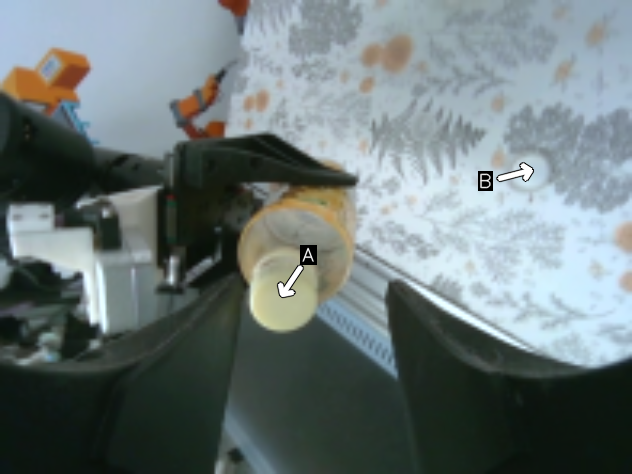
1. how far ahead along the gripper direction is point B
22cm
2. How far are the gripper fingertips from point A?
2cm
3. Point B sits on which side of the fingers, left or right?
Right
